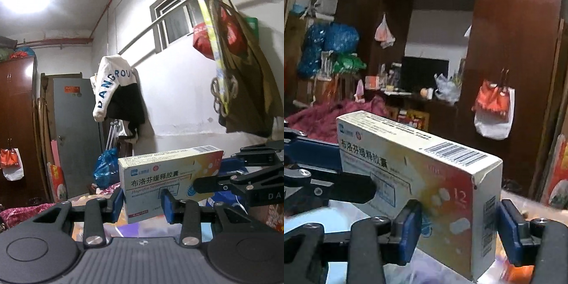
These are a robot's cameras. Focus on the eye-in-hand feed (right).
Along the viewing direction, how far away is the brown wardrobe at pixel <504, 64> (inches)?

About 94.7 inches.

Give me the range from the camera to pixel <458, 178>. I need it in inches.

Depth: 4.8 inches.

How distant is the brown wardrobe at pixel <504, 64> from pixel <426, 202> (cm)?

It's about 244.2 centimeters.

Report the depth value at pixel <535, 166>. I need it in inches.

92.2 inches from the camera.

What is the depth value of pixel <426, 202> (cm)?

14.1 centimeters, roughly.

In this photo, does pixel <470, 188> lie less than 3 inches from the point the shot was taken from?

No.

